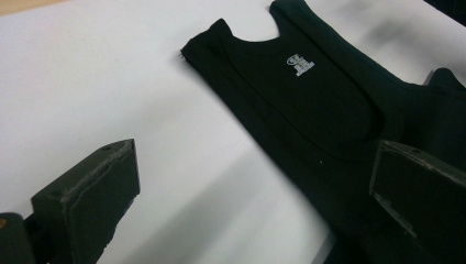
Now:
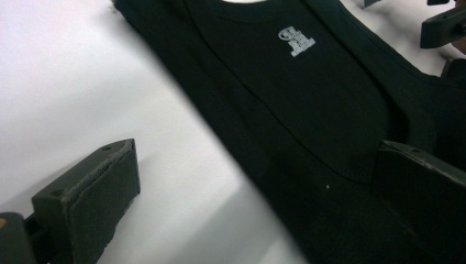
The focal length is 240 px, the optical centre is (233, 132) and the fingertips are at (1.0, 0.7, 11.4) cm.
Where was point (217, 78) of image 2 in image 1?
[245, 94]
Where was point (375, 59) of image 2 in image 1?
[363, 74]
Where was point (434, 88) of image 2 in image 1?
[411, 93]
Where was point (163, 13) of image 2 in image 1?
[209, 55]
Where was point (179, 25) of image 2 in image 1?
[220, 62]
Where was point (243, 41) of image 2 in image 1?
[261, 68]
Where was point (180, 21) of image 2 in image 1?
[220, 59]
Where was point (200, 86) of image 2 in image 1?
[235, 100]
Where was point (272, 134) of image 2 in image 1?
[283, 129]
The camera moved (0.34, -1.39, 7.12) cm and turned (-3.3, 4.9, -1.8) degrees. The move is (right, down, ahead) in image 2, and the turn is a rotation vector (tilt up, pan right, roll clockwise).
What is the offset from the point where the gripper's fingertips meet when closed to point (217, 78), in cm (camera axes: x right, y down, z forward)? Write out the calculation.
In image 1: (245, 94)
Lens distortion: small
With the camera's turn undone = (245, 94) rotated by (3.3, -4.9, 1.8) degrees = (226, 80)
Shift in x = 226 − 217 = 9 px, too small to triangulate
Estimated depth ≈ 13.3 cm
Right of the camera = (x − centre x) × depth / focal length = (217 − 233) × 13.3 / 240 = -0.9 cm
Down from the camera = (y − centre y) × depth / focal length = (78 − 132) × 13.3 / 240 = -3.0 cm
From the fingertips = (right, down, depth) − fingertips = (-0.9, -3.0, 13.3) − (1.0, 0.7, 11.4) = (-1.9, -3.7, 1.9) cm
Is that point where the fingertips would close? no
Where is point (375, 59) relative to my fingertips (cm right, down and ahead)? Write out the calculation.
In image 1: (363, 74)
Lens distortion: small
With the camera's turn undone = (363, 74) rotated by (3.3, -4.9, 1.8) degrees = (341, 66)
Shift in x = 341 − 375 = -34 px
Pixels from centre = 341 − 233 = 108 px
Depth = (focal length × move right − pixels from centre × move ahead) / shift = (240 × 0.34 − 108 × 7.12) / (-34) = (81.6 − 768.96) / (-34) = -687.36 / (-34) = 20.2 cm
Right of the camera ≈ 12.1 cm
Down from the camera ≈ -6.2 cm
From the fingertips = (right, down, depth) − fingertips = (12.1, -6.2, 20.2) − (1.0, 0.7, 11.4) = (11.1, -6.9, 8.8) cm
Is that point where the fingertips would close? no
